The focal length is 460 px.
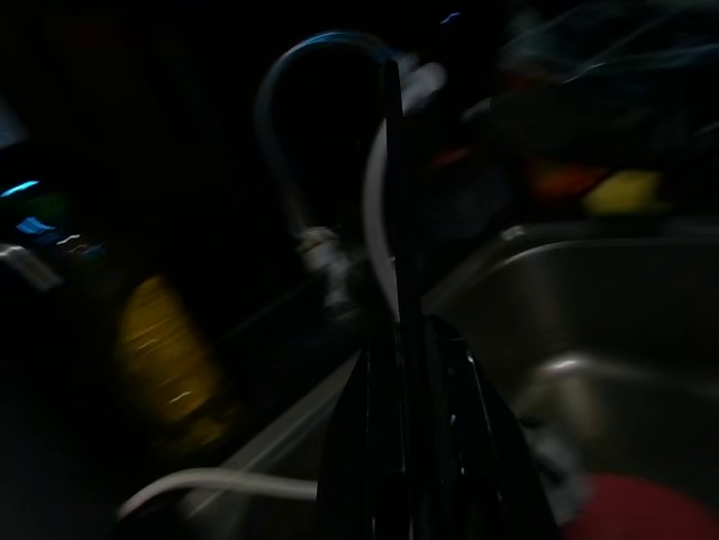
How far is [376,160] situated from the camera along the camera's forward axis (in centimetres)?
45.0

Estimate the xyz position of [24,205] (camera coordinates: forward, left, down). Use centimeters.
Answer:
(34.6, 25.9, -4.9)

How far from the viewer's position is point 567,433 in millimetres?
535

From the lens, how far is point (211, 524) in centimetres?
36.9

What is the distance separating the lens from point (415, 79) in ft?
1.416

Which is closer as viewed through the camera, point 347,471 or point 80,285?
point 347,471

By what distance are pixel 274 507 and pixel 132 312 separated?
21.2 centimetres

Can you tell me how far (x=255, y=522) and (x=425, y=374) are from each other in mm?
368

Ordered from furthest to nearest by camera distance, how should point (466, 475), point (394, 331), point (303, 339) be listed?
1. point (303, 339)
2. point (394, 331)
3. point (466, 475)

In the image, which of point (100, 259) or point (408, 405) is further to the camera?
point (100, 259)

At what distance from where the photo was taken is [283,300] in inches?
21.46

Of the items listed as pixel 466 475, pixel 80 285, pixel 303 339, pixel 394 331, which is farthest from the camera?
pixel 303 339

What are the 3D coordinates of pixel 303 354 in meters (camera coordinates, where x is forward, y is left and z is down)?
(0.505, 0.065, 0.095)

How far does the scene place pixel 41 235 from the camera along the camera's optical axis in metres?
0.352

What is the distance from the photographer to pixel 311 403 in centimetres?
45.1

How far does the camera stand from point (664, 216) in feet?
1.594

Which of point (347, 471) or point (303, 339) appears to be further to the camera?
point (303, 339)

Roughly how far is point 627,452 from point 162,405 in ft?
1.588

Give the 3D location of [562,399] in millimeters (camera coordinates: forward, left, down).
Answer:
(566, -249, 163)

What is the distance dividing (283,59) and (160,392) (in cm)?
34.0

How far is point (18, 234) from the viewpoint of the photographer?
34.5 cm

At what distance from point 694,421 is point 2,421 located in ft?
2.047

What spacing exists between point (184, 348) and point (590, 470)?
0.443 meters
